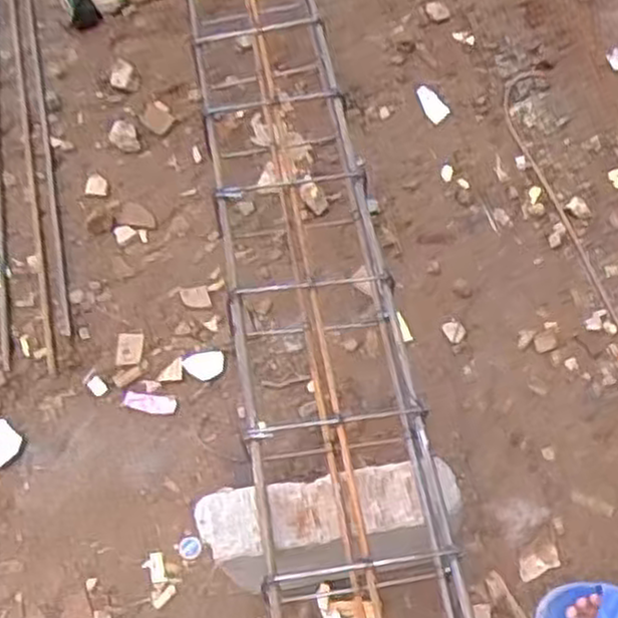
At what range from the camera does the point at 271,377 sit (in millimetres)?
1133

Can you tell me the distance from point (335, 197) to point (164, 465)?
49.6cm

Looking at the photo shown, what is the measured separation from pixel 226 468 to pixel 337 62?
0.774 metres

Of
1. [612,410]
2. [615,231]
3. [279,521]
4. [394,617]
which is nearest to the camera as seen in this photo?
[279,521]

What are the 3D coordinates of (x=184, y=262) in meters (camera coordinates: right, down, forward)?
(-0.189, -0.070, 1.228)

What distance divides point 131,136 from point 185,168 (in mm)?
96

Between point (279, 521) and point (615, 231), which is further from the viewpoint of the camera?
point (615, 231)

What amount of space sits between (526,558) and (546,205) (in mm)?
595

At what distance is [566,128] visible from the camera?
4.546ft

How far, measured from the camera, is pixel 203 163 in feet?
4.278

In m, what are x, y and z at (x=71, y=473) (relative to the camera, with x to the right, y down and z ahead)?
(-0.311, 0.218, 1.054)

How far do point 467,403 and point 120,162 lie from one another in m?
0.673

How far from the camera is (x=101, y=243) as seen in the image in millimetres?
1238

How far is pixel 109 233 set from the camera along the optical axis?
124.3 centimetres

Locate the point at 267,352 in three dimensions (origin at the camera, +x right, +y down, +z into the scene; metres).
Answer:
(-0.059, 0.064, 1.147)

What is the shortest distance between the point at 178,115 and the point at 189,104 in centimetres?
3.9

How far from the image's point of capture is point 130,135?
1321 mm

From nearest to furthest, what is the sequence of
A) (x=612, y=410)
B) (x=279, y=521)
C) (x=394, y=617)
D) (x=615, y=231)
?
(x=279, y=521), (x=394, y=617), (x=612, y=410), (x=615, y=231)

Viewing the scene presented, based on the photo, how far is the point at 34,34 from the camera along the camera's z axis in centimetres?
143.5

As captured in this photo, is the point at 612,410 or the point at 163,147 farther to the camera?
the point at 163,147

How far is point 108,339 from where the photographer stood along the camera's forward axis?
1.164 m

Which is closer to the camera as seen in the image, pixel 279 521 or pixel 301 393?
pixel 279 521

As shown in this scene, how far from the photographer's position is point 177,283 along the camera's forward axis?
121.5 centimetres
